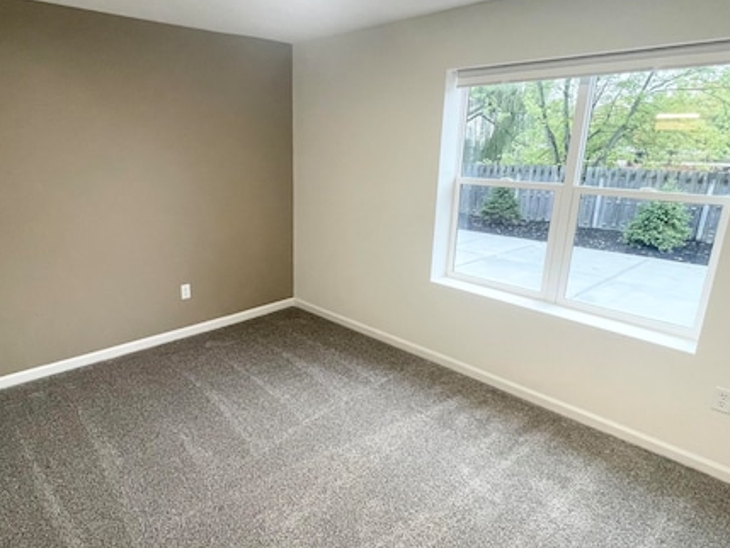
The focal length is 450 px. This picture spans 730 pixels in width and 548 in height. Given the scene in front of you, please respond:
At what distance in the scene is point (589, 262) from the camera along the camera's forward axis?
2.73m

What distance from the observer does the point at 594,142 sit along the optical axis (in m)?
2.59

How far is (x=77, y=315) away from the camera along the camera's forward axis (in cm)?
287

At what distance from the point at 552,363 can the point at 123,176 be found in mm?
2970

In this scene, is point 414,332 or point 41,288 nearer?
point 41,288

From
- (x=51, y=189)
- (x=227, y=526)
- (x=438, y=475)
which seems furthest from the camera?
(x=51, y=189)

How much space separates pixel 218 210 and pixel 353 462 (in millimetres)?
2216

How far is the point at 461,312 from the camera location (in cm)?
309

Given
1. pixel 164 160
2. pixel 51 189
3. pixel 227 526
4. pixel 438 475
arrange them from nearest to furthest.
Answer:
pixel 227 526 → pixel 438 475 → pixel 51 189 → pixel 164 160

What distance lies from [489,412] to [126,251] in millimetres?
2611

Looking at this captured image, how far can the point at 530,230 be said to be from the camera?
2931 millimetres

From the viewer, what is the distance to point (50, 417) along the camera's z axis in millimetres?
2367

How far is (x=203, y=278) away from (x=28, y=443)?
65.3 inches

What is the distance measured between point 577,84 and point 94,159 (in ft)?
9.51

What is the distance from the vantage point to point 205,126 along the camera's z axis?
3.26 m

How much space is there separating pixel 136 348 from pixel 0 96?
1.81 m

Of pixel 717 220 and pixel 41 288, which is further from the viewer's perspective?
pixel 41 288

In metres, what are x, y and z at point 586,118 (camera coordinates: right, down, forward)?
(1.17, -0.84, 2.57)

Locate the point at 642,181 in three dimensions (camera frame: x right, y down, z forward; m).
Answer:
(1.39, -0.47, 2.46)

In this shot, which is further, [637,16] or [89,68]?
[89,68]

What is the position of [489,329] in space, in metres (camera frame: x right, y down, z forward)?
(0.77, 0.36, 2.98)

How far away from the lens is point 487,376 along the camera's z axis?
119 inches

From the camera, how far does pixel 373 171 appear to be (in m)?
3.38
